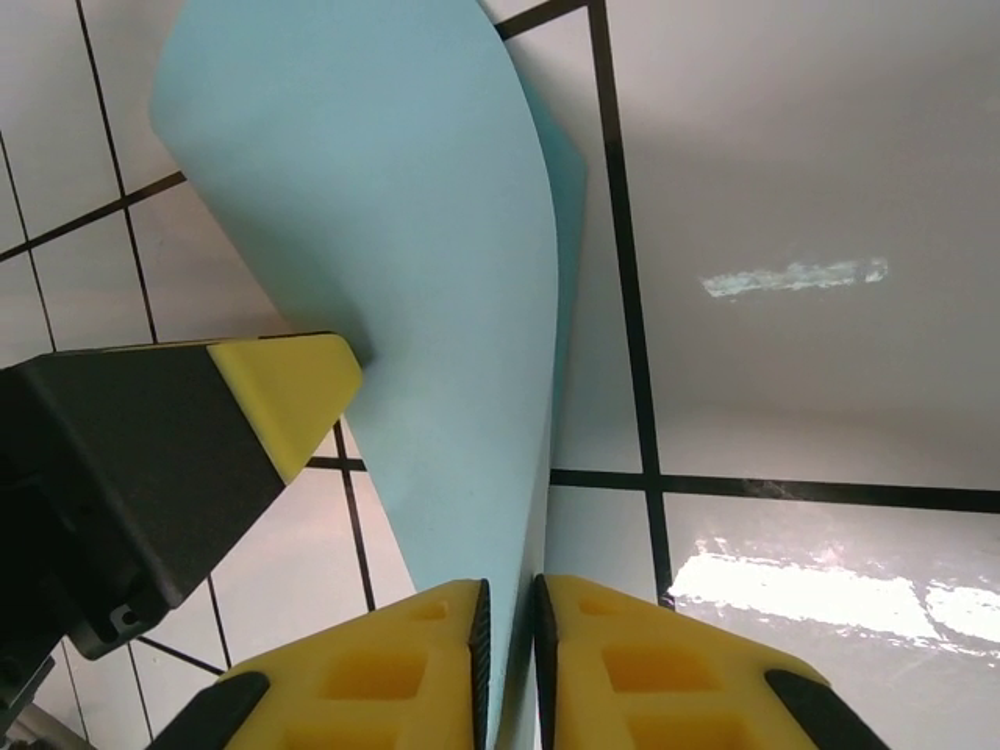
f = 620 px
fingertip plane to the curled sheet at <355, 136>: 0.104 m.
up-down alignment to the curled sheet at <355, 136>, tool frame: Up 0.058 m.
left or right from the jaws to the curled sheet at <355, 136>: Left.
